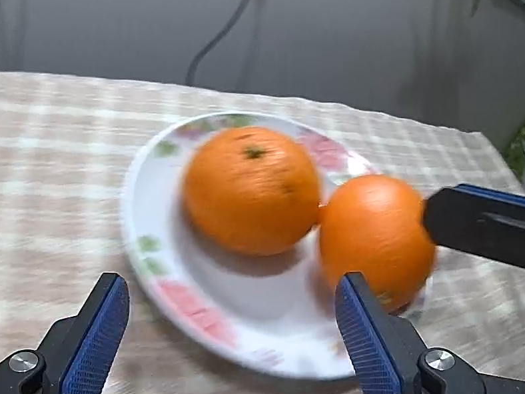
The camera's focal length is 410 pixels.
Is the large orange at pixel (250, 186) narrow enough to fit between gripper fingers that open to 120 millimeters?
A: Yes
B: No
A
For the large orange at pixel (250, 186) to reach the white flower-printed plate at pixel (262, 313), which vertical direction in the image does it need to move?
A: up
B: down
B
